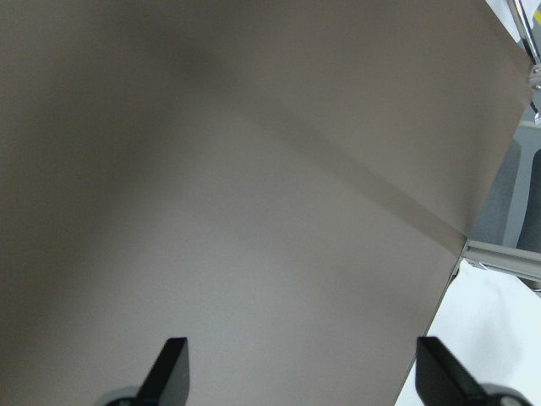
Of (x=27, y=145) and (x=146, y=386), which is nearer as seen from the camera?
(x=146, y=386)

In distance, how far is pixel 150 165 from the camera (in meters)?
0.370

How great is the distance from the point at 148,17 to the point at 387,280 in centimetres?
41.8

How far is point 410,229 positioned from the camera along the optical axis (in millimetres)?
534

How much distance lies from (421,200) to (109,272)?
405mm

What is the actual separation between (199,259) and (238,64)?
20.4 cm

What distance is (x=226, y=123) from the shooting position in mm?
402

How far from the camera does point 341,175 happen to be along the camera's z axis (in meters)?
0.474

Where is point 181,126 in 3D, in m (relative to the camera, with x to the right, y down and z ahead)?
(-0.088, -0.073, 0.381)

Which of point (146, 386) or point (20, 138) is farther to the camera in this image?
point (20, 138)

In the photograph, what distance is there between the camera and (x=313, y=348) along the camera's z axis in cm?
47.3

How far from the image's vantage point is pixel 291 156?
439 mm

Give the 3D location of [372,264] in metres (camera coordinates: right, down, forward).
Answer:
(0.131, 0.081, 0.508)

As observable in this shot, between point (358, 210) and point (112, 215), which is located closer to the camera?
point (112, 215)

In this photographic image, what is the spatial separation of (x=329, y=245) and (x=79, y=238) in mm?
272

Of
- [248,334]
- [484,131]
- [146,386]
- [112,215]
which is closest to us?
[146,386]

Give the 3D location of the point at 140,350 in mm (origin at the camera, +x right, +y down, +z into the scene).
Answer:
(-126, 144, 377)

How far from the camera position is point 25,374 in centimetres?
33.4

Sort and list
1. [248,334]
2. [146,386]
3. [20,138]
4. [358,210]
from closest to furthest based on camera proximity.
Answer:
[146,386] → [20,138] → [248,334] → [358,210]

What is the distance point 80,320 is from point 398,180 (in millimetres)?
401

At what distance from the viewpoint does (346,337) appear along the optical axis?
496 millimetres

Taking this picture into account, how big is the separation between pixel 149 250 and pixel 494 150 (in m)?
0.532

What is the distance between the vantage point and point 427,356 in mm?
130
